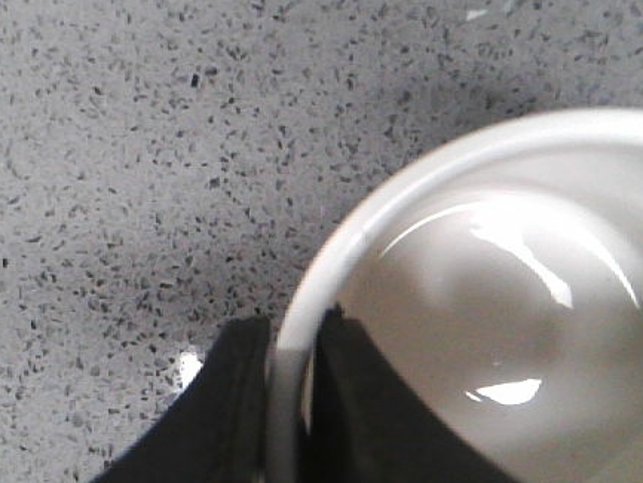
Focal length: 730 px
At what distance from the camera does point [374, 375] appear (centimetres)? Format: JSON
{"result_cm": 9.9}
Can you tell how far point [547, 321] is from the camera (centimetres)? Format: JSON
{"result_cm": 18.0}
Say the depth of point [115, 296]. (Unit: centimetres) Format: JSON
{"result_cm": 19.9}
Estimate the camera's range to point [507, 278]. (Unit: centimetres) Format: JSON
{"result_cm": 18.1}
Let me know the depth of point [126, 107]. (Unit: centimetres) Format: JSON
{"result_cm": 19.8}
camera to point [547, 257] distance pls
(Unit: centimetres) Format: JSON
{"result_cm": 17.7}
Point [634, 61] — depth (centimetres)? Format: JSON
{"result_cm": 18.6}
